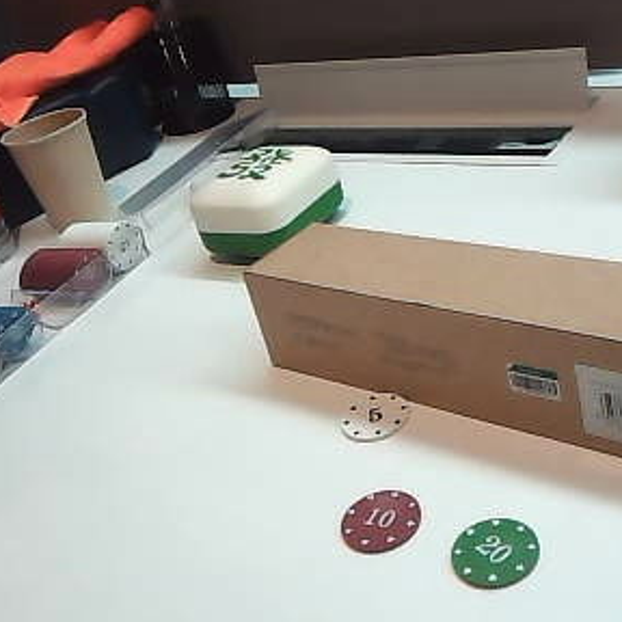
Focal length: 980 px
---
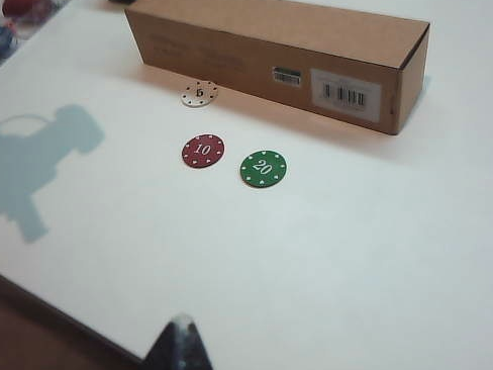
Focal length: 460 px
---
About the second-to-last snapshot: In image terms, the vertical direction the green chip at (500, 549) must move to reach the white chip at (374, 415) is up.
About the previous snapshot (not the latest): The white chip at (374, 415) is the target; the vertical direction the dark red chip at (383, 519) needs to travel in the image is up.
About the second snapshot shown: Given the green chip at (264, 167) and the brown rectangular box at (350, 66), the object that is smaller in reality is the green chip.
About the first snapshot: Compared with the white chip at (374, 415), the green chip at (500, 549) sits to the right in the photo.
